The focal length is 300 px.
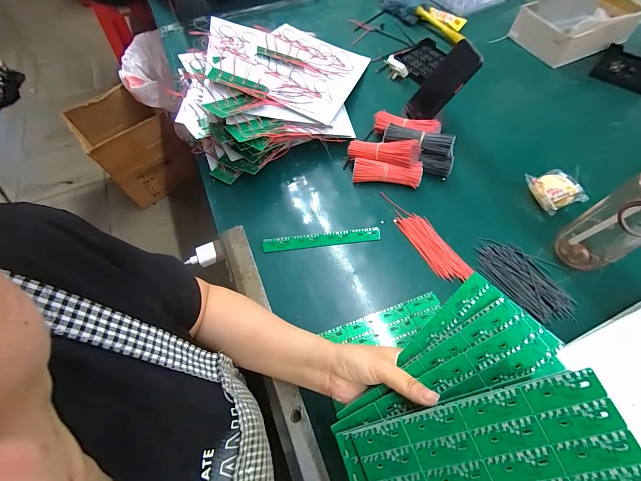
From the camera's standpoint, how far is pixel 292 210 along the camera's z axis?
0.525 metres

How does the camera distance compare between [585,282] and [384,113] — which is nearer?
[585,282]

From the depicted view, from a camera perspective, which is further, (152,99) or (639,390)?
(152,99)

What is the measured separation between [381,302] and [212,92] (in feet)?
1.438

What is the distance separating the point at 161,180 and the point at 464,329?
1.356 metres

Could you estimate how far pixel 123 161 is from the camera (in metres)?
1.211

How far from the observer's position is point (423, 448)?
244 millimetres

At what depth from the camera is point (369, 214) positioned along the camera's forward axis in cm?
51.5

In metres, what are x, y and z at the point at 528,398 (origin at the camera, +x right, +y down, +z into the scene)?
(0.154, 0.116, 0.222)

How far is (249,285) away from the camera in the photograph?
44.5 centimetres

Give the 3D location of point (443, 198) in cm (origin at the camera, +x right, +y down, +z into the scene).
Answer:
(21.8, -7.4, 53.0)

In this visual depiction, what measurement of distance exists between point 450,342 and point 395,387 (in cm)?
7.0

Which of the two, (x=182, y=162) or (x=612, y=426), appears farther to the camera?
(x=182, y=162)

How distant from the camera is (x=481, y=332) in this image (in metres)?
0.286

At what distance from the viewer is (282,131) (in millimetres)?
517

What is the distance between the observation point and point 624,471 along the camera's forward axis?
0.195 meters

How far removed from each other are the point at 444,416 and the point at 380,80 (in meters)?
0.693

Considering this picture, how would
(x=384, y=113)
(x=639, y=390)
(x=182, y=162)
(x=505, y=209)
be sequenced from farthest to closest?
1. (x=182, y=162)
2. (x=384, y=113)
3. (x=505, y=209)
4. (x=639, y=390)

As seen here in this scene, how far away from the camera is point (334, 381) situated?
0.975ft

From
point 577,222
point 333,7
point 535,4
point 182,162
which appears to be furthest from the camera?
point 182,162

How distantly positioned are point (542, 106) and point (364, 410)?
747mm

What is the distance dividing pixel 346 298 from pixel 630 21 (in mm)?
903

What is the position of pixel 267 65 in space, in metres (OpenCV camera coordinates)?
(-0.104, -0.346, 0.593)
